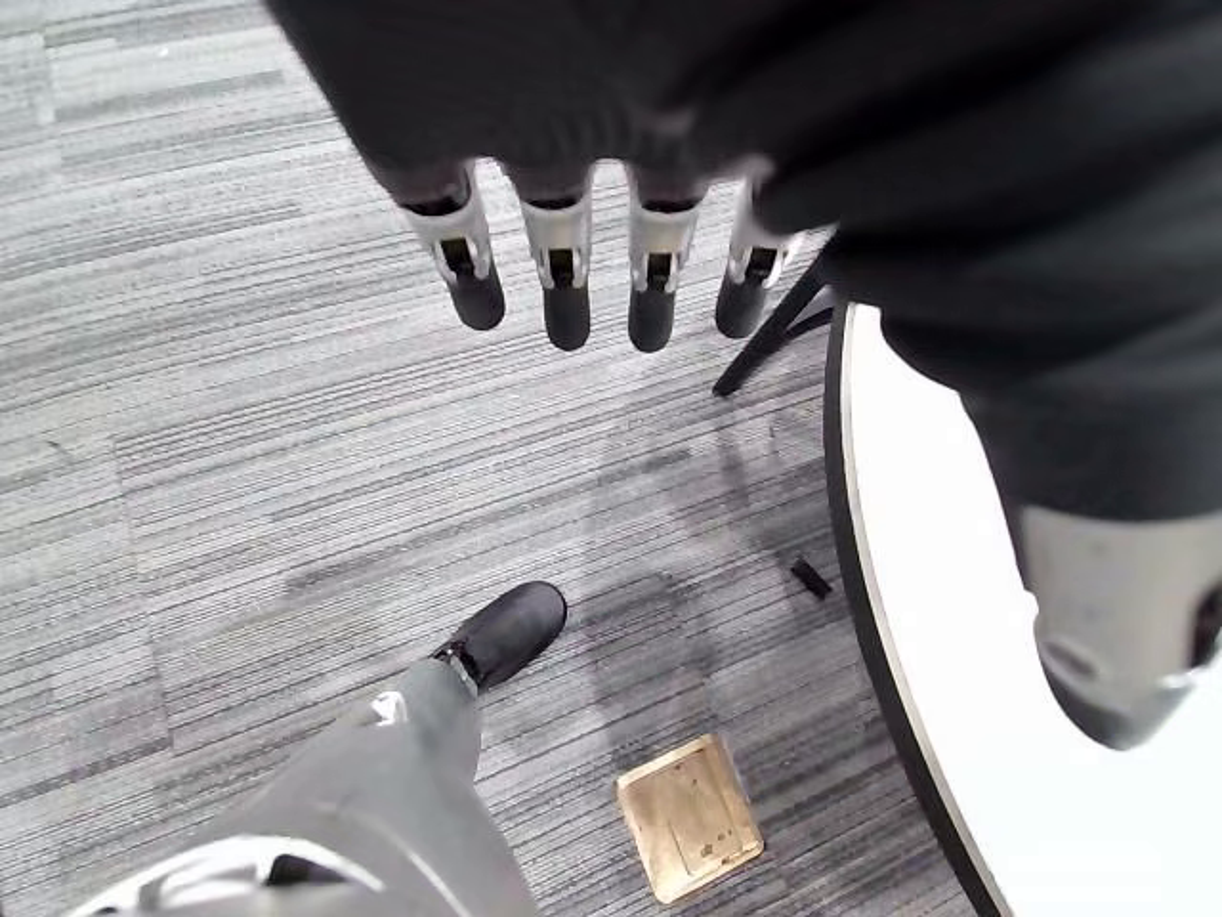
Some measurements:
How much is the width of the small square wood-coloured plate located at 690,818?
10.9 cm

